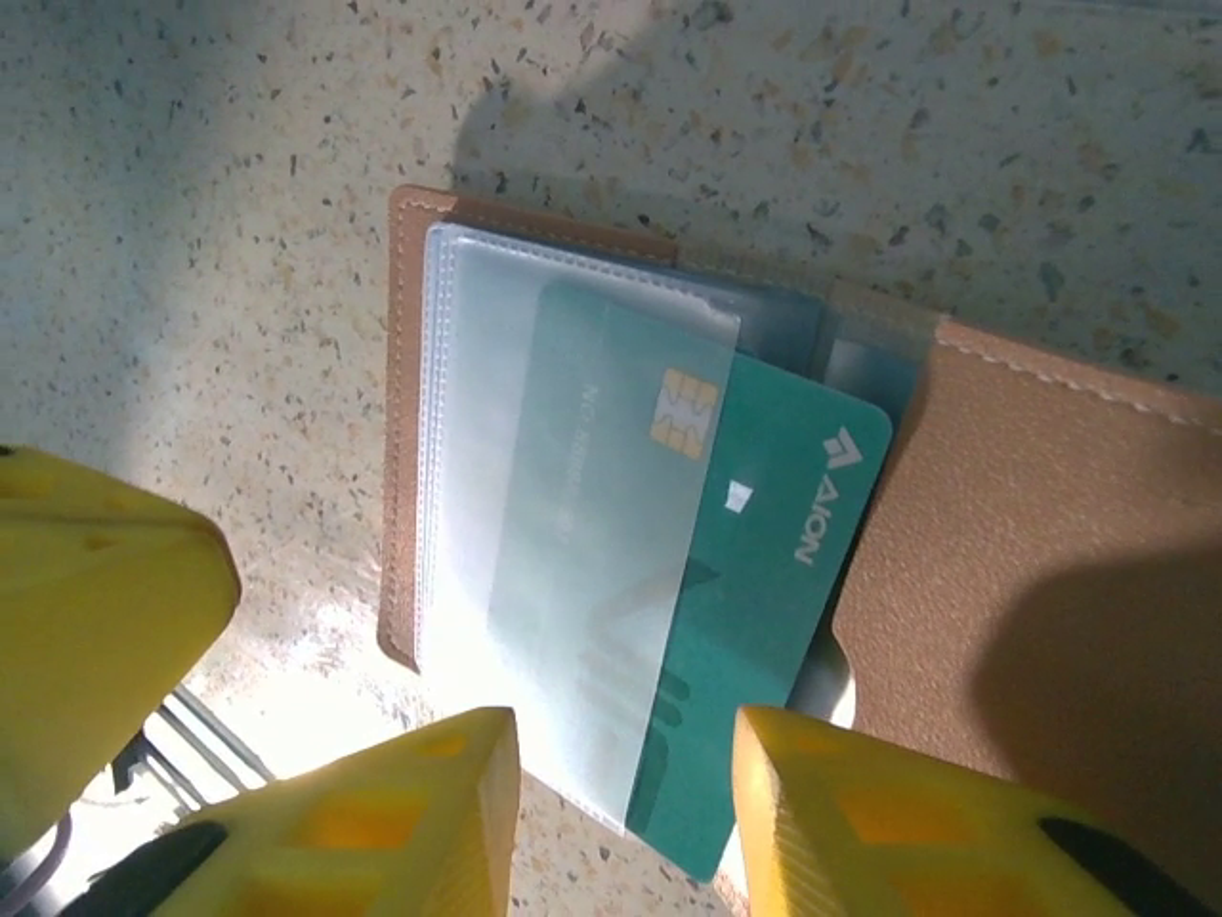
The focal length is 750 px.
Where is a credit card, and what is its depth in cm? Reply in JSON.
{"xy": [799, 447], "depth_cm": 9.3}
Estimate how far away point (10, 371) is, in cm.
28.1
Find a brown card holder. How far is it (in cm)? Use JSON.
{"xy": [1028, 619], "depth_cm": 8.3}
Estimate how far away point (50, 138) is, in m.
0.216
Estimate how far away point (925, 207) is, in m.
0.093
